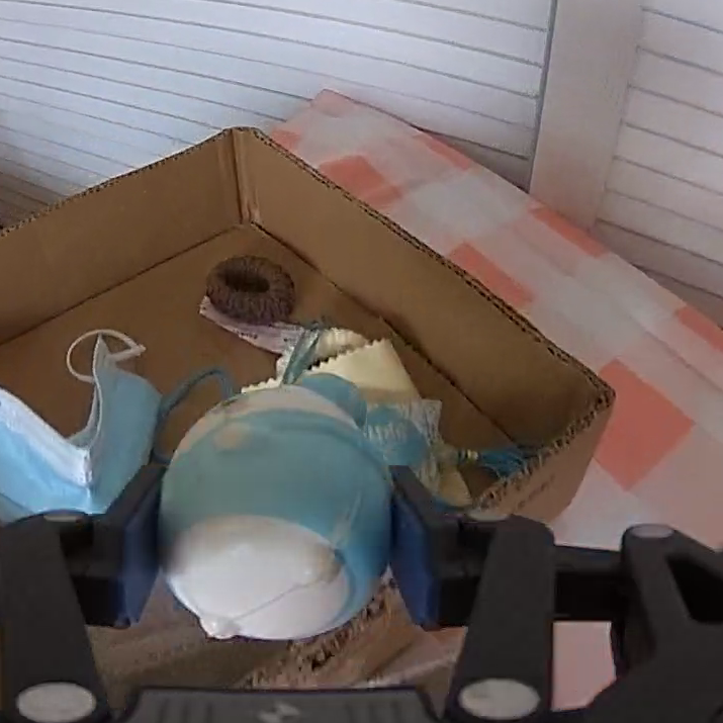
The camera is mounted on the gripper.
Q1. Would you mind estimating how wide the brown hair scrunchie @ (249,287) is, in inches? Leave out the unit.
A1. 1.7

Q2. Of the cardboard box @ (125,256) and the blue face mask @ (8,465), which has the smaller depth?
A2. blue face mask

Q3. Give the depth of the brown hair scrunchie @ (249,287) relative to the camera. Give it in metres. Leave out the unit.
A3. 0.379

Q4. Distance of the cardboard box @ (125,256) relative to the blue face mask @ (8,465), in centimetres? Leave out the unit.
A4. 14.8

